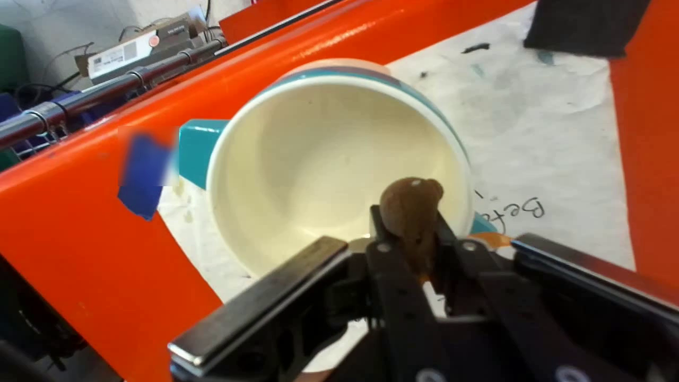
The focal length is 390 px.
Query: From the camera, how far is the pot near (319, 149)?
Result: 22.9 centimetres
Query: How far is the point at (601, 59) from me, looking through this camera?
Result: 19.3 centimetres
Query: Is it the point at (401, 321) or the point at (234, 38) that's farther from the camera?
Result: the point at (234, 38)
